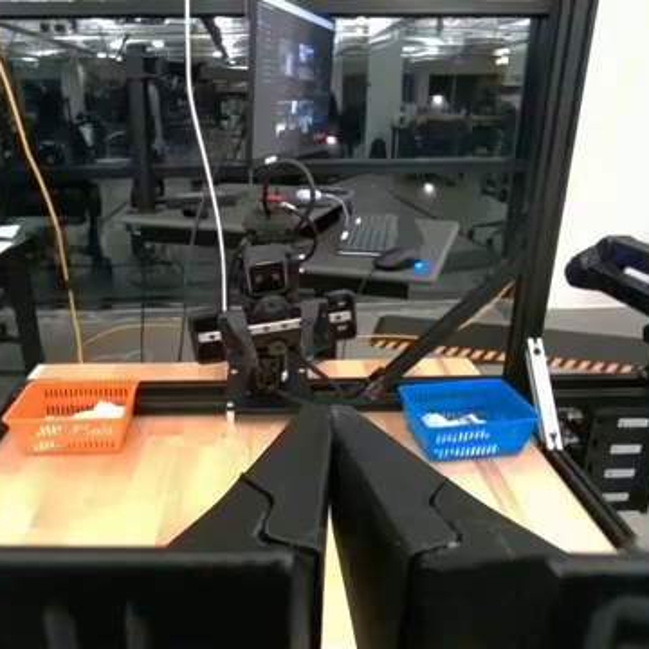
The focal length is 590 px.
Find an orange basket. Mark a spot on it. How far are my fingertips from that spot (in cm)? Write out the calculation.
Where the fingertips would meet: at (329, 432), depth ≈ 11.0 cm
Orange basket: at (47, 431), depth ≈ 74.7 cm
Ahead = object depth − fingertip depth = 74.7 − 11.0 = 63.7 cm
Right of the fingertips ≈ -30.2 cm
Down from the fingertips ≈ 11.1 cm
Total distance = √(ahead² + right² + down²) = √(63.7² + (-30.2)² + 11.1²) = 71.4 cm
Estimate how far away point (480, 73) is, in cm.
318.3
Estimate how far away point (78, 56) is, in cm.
305.1
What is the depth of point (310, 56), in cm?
136.5
